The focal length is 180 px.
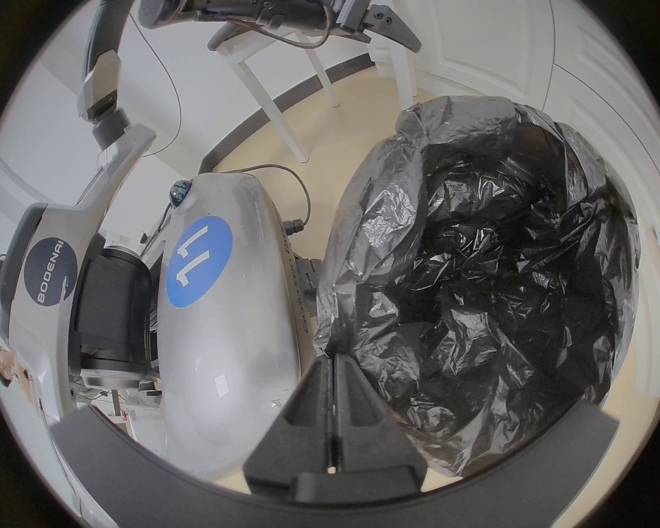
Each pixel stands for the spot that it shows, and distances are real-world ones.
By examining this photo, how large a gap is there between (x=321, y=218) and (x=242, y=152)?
2.393ft

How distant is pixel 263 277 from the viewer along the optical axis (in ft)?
0.455

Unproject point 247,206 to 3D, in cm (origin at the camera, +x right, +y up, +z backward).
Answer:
(-8.8, 6.3, -17.5)

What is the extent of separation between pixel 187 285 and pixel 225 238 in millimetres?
56

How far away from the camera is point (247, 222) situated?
0.162 metres

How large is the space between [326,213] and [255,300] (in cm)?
34.1

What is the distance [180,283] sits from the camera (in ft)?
0.448

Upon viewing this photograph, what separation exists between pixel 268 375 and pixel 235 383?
0.026 meters

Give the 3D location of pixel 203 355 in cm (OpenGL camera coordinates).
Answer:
(-9.6, -6.9, -10.8)

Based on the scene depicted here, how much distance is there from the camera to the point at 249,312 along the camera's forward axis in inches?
4.78

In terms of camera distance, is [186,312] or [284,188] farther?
[284,188]

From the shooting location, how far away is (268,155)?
0.651m

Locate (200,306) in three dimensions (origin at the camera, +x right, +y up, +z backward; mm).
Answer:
(-104, -33, -121)

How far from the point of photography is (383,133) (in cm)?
45.1

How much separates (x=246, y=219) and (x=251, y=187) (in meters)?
0.062

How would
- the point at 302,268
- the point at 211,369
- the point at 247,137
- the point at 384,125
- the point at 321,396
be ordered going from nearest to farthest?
the point at 321,396, the point at 211,369, the point at 302,268, the point at 384,125, the point at 247,137

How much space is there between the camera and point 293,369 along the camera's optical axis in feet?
0.389

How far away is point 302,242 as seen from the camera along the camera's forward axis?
0.427m

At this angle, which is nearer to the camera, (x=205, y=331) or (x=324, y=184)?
(x=205, y=331)

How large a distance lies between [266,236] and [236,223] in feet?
0.109

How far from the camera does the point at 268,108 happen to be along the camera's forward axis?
0.354 metres

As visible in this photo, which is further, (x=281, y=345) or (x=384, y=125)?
(x=384, y=125)

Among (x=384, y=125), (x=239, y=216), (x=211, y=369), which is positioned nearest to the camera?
(x=211, y=369)
